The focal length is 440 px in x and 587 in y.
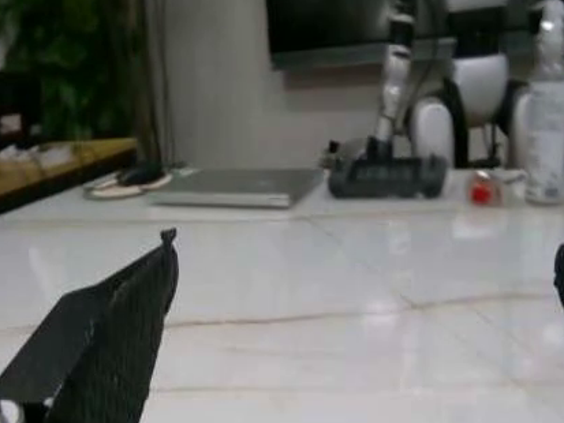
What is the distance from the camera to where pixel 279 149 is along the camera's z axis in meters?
2.851

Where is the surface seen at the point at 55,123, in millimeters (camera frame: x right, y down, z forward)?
(-1271, -368, 2625)

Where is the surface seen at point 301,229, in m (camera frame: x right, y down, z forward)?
(0.031, 0.021, 0.669)

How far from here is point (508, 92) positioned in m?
0.989

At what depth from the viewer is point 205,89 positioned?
300.6 centimetres

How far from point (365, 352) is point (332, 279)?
13.4 cm

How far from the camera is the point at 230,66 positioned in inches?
113.83

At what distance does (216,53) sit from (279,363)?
2.705 meters

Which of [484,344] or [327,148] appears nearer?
[484,344]

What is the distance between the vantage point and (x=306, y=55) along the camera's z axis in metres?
2.517

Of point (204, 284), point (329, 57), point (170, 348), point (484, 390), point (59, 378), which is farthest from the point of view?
point (329, 57)

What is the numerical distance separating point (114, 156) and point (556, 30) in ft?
5.514

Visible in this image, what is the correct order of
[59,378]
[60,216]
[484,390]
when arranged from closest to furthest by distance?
[59,378], [484,390], [60,216]

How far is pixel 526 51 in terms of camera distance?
2020 mm

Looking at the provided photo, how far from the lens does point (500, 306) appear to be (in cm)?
41.2

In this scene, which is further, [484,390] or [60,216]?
[60,216]

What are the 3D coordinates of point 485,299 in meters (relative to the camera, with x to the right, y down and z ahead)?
(0.208, 0.067, 0.429)

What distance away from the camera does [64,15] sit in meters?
2.575

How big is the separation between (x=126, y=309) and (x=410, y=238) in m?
0.536

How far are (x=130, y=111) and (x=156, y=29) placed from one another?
0.467m

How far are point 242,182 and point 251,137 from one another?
2.069 metres

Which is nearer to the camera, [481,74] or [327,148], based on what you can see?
[481,74]

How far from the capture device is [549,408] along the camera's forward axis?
0.950 ft
